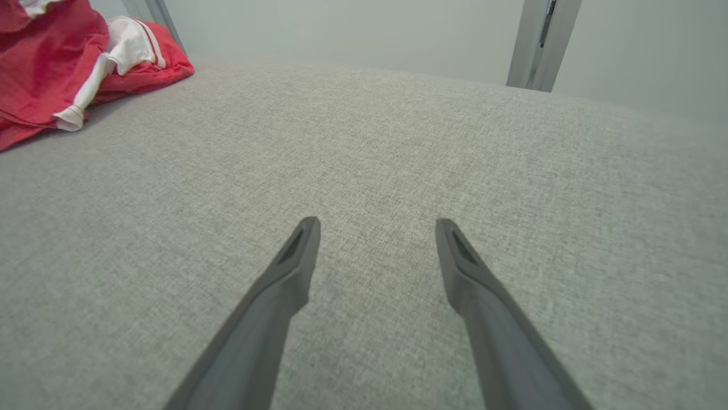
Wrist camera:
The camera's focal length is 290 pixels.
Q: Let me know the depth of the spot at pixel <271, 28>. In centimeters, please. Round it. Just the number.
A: 70
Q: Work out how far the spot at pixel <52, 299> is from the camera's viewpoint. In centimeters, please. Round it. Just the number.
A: 13
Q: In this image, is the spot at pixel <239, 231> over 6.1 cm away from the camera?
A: Yes
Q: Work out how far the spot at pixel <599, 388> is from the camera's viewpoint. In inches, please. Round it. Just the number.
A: 3
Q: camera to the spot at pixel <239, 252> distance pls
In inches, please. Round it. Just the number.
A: 5
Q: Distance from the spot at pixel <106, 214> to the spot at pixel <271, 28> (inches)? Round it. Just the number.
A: 27
